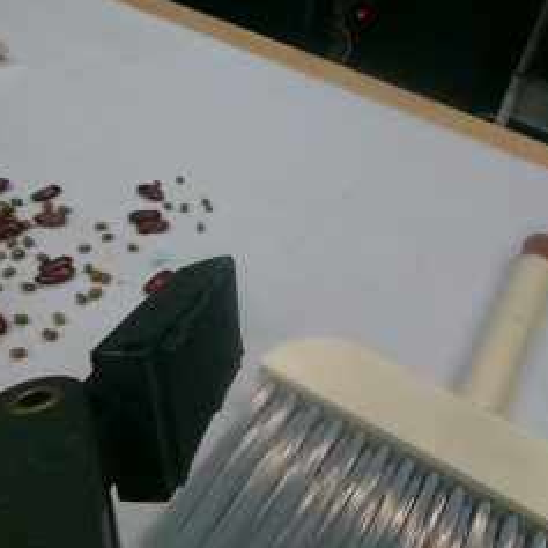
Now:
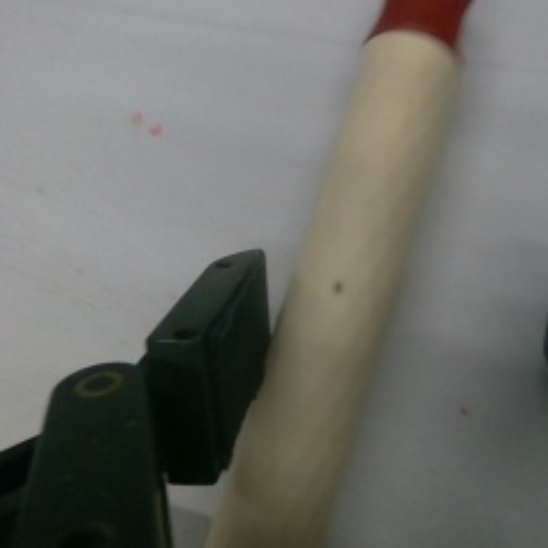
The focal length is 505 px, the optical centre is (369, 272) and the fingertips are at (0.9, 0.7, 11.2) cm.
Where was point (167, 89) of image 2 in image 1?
[430, 254]
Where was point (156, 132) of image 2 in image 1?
[425, 267]
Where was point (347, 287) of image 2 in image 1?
[521, 320]
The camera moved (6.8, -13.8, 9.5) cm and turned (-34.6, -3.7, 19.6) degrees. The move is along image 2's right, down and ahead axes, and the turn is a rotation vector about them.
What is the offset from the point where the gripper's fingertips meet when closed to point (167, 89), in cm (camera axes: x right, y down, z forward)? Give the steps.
Same point in image 1: (430, 254)
Lens distortion: small
With the camera's turn undone = (430, 254) rotated by (34.6, 3.7, -19.6) degrees = (409, -134)
Parallax in x = 409 − 167 = 242 px
Pixels from centre = 409 − 369 = 40 px
Depth = (focal length × move right − pixels from centre × move ahead) ÷ parallax = (505 × 6.8 − 40 × 9.5) ÷ 242 = (3434 − 380) ÷ 242 = 3054 ÷ 242 = 12.6 cm
Right of the camera = (x − centre x) × depth ÷ focal length = (167 − 369) × 12.6 ÷ 505 = -5.0 cm
Down from the camera = (y − centre y) × depth ÷ focal length = (89 − 272) × 12.6 ÷ 505 = -4.6 cm
From the fingertips = (right, down, depth) − fingertips = (-5.0, -4.6, 12.6) − (0.9, 0.7, 11.2) = (-5.9, -5.3, 1.4) cm
If I closed now, would that point be between the fingertips? no
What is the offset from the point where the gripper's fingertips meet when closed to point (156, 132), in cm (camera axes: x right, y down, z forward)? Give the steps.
Same point in image 1: (425, 267)
Lens distortion: small
With the camera's turn undone = (425, 267) rotated by (34.6, 3.7, -19.6) degrees = (408, -111)
Parallax in x = 408 − 156 = 252 px
Pixels from centre = 408 − 369 = 39 px
Depth = (focal length × move right − pixels from centre × move ahead) ÷ parallax = (505 × 6.8 − 39 × 9.5) ÷ 252 = (3434 − 370.5) ÷ 252 = 3063.5 ÷ 252 = 12.2 cm
Right of the camera = (x − centre x) × depth ÷ focal length = (156 − 369) × 12.2 ÷ 505 = -5.1 cm
Down from the camera = (y − centre y) × depth ÷ focal length = (132 − 272) × 12.2 ÷ 505 = -3.4 cm
From the fingertips = (right, down, depth) − fingertips = (-5.1, -3.4, 12.2) − (0.9, 0.7, 11.2) = (-6.0, -4.1, 1.0) cm
If I closed now, would that point be between the fingertips? no
